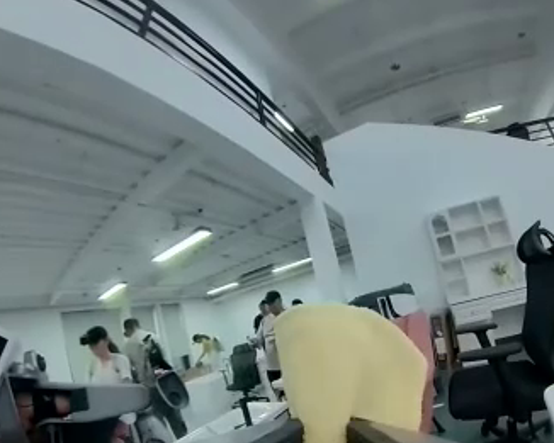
<question>Please report the distance between the lens and the spot at (515, 92).</question>
<answer>5.07 metres.</answer>
<question>How much is the distance from the spot at (507, 206) to the spot at (515, 92)?</question>
<answer>5.51 metres.</answer>
<question>am i right that the spot at (221, 235) is further from camera than the spot at (160, 100)</question>
<answer>Yes.</answer>
<question>In terms of distance from the camera, does the spot at (515, 406) exceed the spot at (507, 206)?</question>
<answer>No.</answer>
<question>what depth is the spot at (502, 228) at</question>
<answer>2.40 metres.</answer>
<question>Where along the depth axis is the spot at (265, 207), counting from the camera?</question>
<answer>3.57 metres.</answer>
<question>Estimate the distance that separates the spot at (160, 100) and the spot at (515, 406).</question>
<answer>2.29 metres.</answer>
